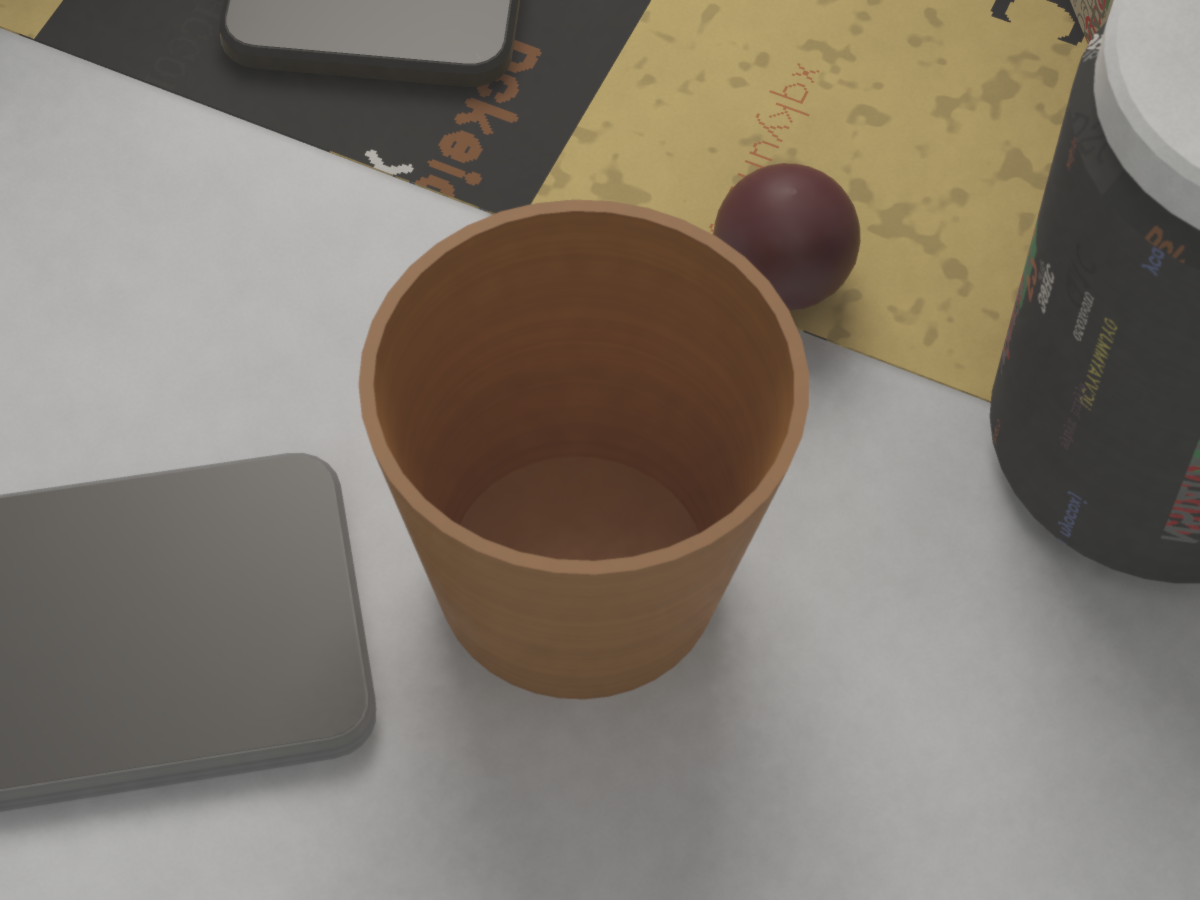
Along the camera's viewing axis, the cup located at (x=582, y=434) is 61.6 centimetres out.
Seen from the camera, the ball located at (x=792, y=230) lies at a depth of 62.2 centimetres.
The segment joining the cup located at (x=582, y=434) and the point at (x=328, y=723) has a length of 9.0 centimetres.
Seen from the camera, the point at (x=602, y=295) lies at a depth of 58.4 centimetres.
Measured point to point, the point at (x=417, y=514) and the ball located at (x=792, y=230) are 13.8 centimetres apart.
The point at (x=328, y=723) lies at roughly 57.9 centimetres from the camera.
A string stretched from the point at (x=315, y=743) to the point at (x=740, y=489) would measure 10.6 centimetres.
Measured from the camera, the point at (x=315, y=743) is 57.7 centimetres away.
